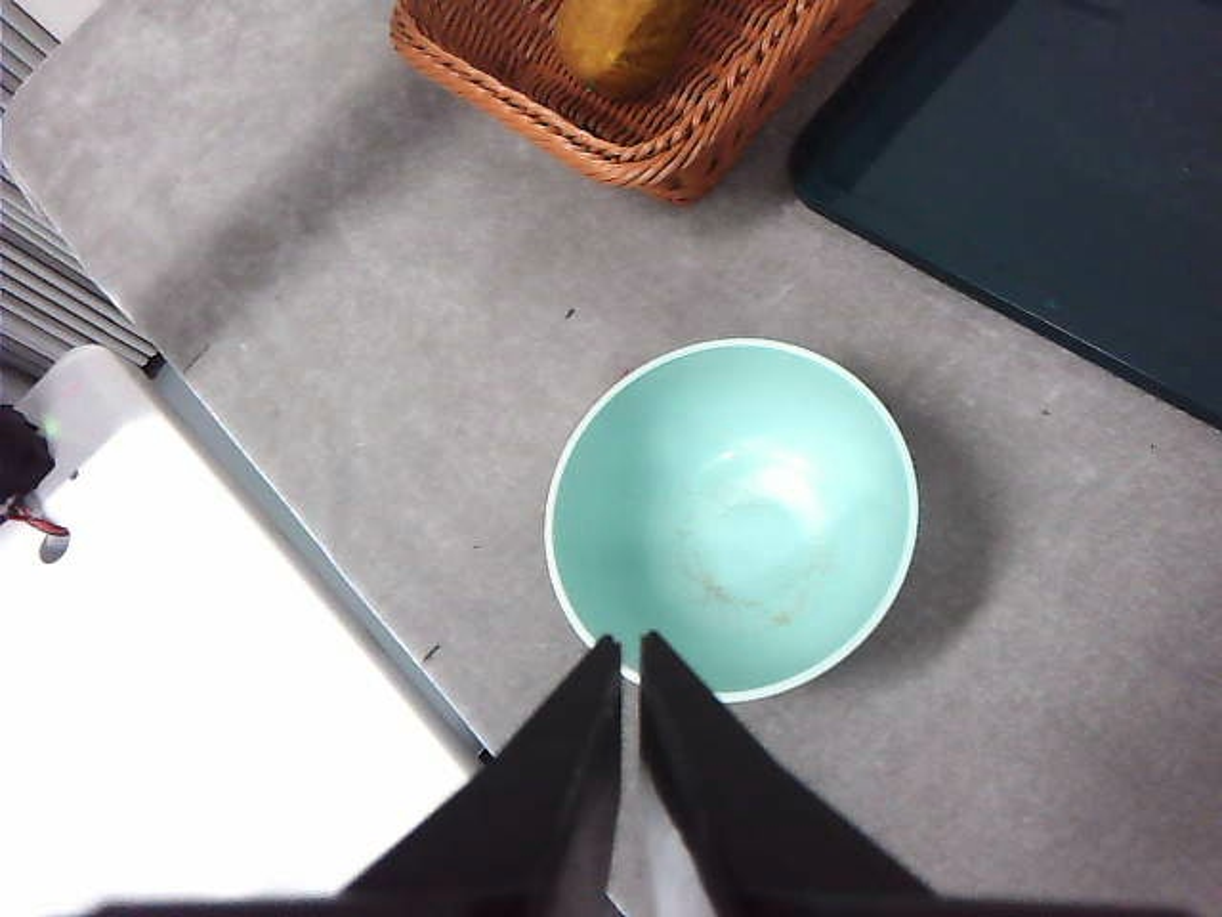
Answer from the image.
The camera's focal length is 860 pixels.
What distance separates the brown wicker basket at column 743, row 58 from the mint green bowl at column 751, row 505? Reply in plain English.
From the brown wicker basket at column 743, row 58 to the mint green bowl at column 751, row 505 it is 16.8 centimetres.
